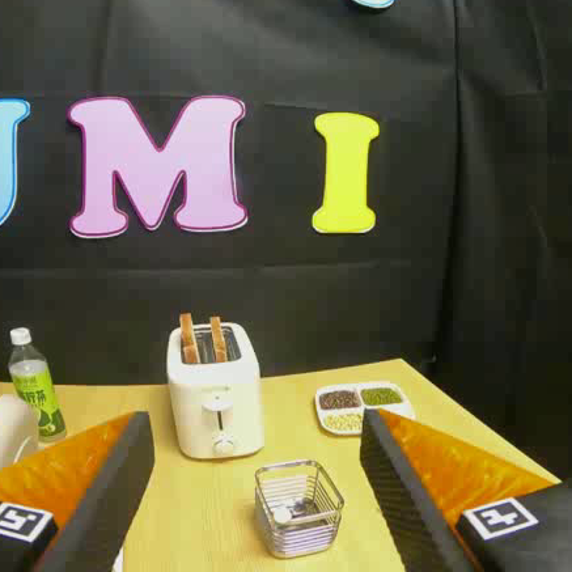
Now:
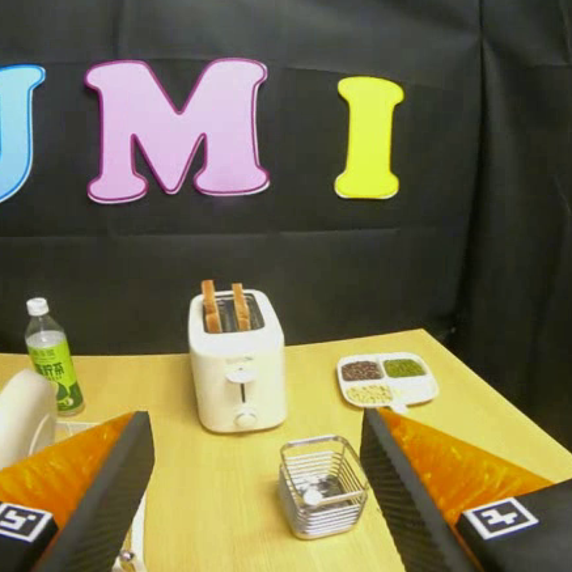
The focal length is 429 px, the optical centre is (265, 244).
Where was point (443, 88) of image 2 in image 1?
[418, 121]
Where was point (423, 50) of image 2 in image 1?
[399, 84]
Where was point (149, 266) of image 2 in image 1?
[129, 299]
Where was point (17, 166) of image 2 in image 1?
[2, 200]
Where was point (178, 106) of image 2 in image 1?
[159, 143]
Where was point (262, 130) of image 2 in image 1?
[240, 167]
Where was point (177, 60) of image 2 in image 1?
[158, 97]
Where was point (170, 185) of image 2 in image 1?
[151, 221]
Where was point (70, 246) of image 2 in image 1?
[51, 279]
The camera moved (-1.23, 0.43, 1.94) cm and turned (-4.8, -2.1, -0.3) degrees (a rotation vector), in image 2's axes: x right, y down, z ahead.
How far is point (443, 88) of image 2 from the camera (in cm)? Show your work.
In image 1: (418, 121)
Lens distortion: too large to triangulate
Depth by eye ≈ 89.0 cm
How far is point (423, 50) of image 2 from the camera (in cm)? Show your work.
In image 1: (399, 84)
Lens distortion: too large to triangulate
Depth by eye ≈ 85.7 cm
